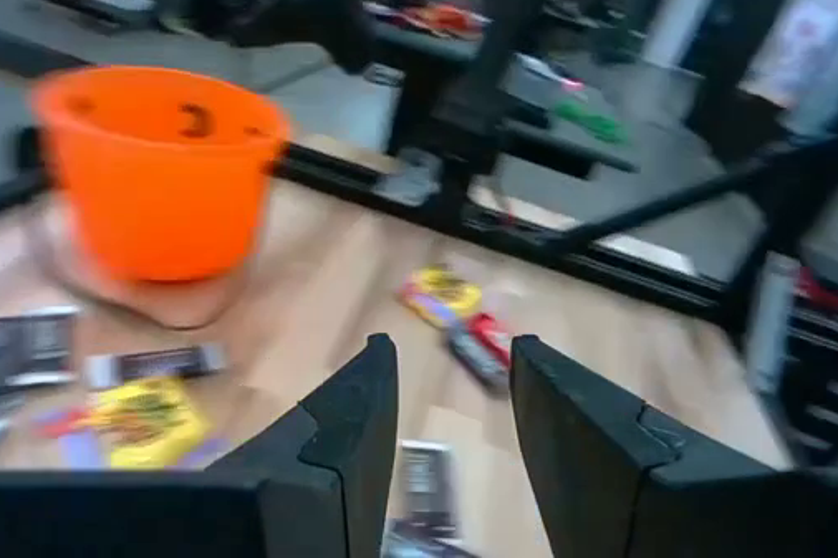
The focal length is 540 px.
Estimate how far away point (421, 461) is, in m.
0.366
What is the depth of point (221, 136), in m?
0.518
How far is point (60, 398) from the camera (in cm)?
33.5
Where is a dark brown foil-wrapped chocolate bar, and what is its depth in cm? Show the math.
Location: (426, 456)
Endpoints: (406, 491), (452, 486)
Apparent size = sqrt((452 - 406)**2 + (491 - 486)**2) = 46 px
Physical size ~ 3.2 cm
Distance = focal length * physical size / apparent size = 540 * 3.2 / 46 = 37.6 cm
